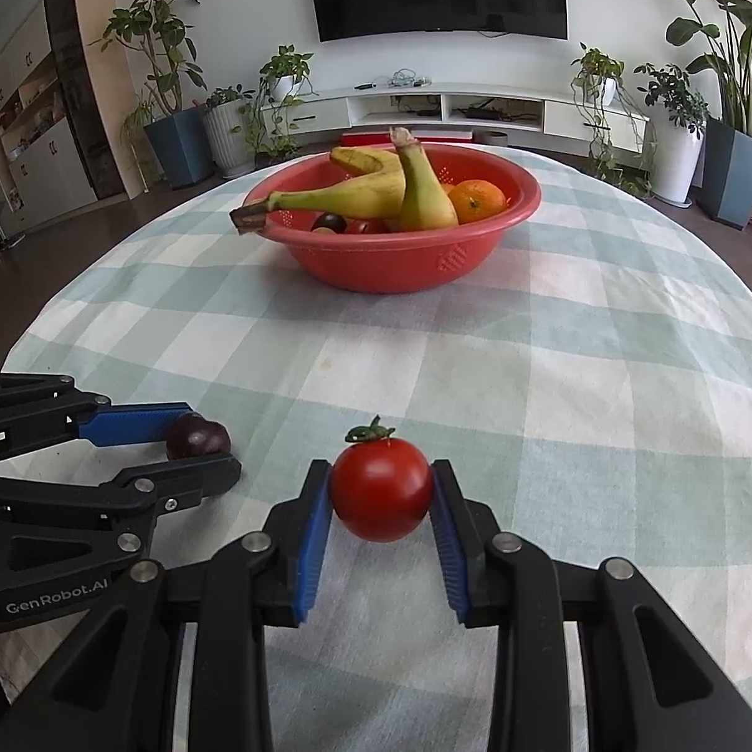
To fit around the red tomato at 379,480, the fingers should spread 3 centimetres.
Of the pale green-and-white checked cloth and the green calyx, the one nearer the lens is the green calyx.
